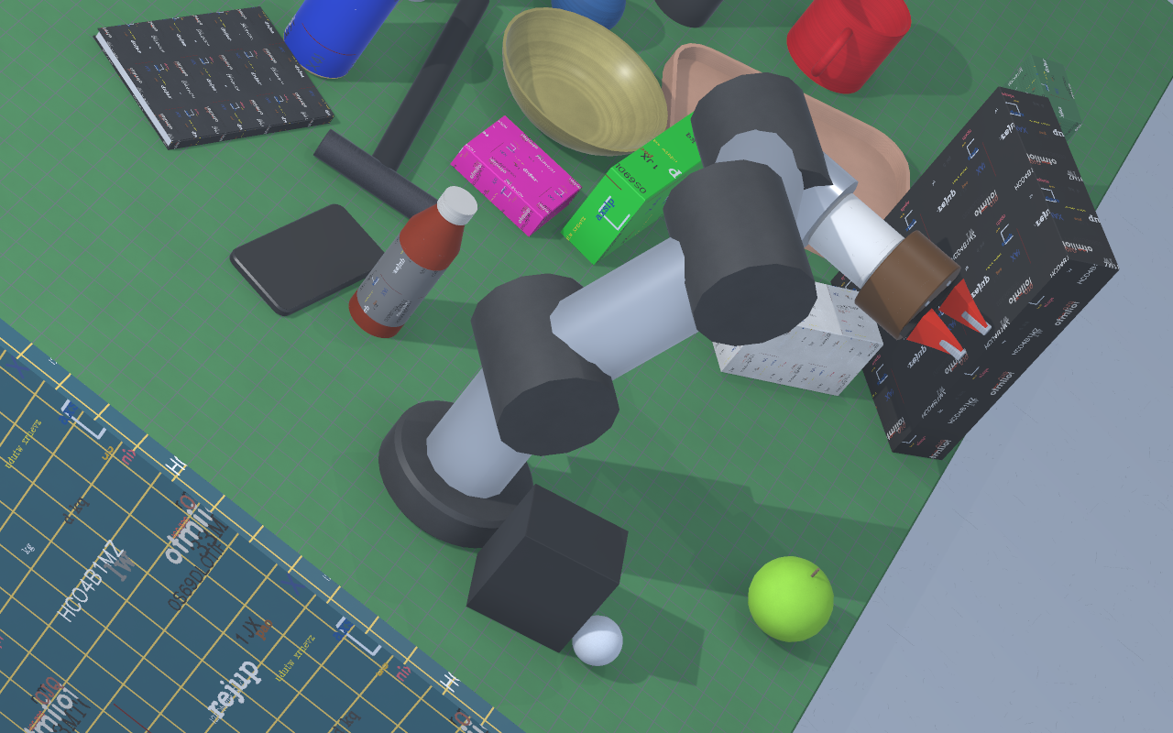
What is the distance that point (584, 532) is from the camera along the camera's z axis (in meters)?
3.090

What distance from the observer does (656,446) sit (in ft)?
11.007

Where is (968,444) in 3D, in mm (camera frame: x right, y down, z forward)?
(480, 99, 5013)

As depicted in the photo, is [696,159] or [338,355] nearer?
[338,355]

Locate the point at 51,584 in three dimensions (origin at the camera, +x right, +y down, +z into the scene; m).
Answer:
(-0.346, 0.141, 2.574)

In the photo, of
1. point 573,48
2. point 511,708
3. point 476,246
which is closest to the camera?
point 511,708

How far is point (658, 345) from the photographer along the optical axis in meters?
3.040

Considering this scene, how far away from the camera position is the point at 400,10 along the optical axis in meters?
3.554

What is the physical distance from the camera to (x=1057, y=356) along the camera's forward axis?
523.5 cm

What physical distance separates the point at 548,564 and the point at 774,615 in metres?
0.253

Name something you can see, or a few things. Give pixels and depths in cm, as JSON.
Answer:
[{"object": "phone", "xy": [307, 259], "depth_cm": 326.2}, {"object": "block", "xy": [547, 568], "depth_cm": 307.3}]

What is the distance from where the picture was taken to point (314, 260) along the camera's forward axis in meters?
3.266

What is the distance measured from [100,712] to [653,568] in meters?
0.743

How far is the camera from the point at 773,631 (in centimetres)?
324.9

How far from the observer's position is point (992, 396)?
348.5 centimetres

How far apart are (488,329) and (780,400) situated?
478 millimetres

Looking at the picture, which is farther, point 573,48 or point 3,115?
point 573,48

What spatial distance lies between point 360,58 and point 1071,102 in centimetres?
67.9
